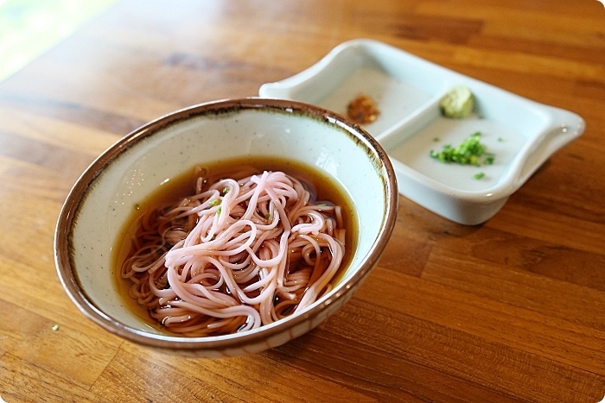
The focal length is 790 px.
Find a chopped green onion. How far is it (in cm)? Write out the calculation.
Position in the image: (465, 153)
Opposite edges: (429, 154), (492, 154)
Apparent size = 492 − 429 = 63 px
Real size ≈ 3.4 cm
Depth = focal length × real size ÷ apparent size = 790 × 3.4 ÷ 63 = 42.6 cm
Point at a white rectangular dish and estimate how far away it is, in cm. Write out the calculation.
Position in the image: (430, 129)
Opposite edges: (267, 83), (539, 166)
Apparent size = √((539 − 267)² + (166 − 83)²) = 284 px
Real size ≈ 16.4 cm
Depth = focal length × real size ÷ apparent size = 790 × 16.4 ÷ 284 = 45.6 cm
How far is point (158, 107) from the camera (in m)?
0.500
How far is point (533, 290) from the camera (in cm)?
36.5
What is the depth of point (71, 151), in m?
0.470
